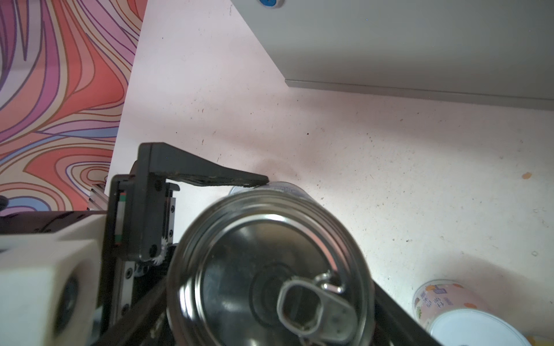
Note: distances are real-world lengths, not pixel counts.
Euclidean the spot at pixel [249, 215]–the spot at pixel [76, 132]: 699 mm
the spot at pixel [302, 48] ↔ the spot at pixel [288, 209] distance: 205 mm
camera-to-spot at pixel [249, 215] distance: 83 mm
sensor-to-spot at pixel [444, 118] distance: 242 mm
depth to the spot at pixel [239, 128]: 376 mm
